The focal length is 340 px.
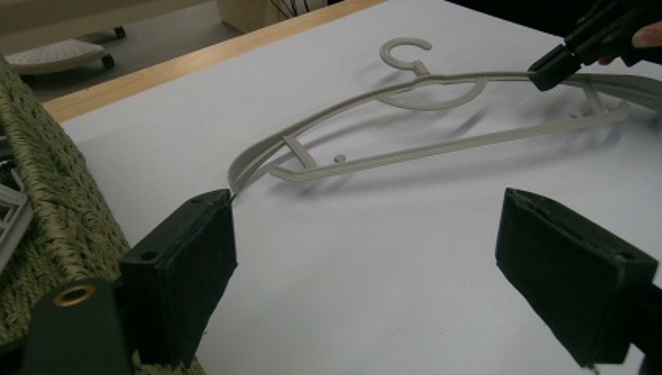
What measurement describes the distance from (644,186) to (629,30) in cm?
13.6

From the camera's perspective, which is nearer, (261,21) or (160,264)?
(160,264)

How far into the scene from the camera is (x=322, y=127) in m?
0.353

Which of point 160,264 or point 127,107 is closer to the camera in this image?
point 160,264

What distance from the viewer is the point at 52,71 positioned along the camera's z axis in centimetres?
144.3

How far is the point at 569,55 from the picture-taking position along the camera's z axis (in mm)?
327

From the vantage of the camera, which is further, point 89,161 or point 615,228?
point 89,161

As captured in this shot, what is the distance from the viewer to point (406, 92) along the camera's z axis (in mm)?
400

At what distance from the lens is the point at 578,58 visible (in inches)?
12.57

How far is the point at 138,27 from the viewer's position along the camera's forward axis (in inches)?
74.87

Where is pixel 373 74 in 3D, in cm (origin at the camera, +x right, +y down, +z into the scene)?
(5.3, -14.3, 42.8)

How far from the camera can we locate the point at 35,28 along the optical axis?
42.20 inches

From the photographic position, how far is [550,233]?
7.6 cm

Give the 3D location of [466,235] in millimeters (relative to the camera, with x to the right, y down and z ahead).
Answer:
(104, 37, 263)

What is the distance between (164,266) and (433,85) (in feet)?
1.320

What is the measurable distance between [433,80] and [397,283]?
0.262m

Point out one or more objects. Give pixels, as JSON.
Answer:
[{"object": "hanger", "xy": [378, 161]}]
